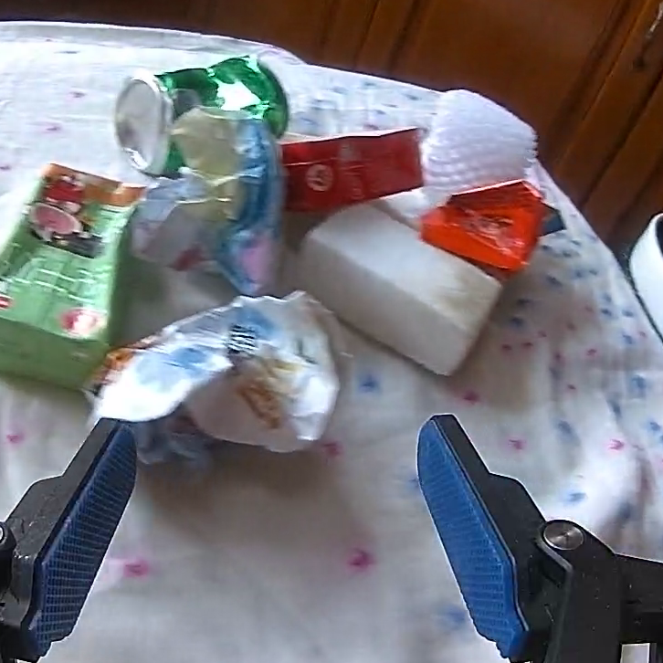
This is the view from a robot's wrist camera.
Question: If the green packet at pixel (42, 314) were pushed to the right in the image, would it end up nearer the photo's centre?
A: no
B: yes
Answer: B

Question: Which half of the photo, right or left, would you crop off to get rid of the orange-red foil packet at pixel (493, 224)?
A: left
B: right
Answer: B

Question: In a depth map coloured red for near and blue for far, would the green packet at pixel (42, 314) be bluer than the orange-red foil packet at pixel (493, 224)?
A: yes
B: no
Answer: B

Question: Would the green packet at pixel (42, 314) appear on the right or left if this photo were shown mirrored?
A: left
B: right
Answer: B

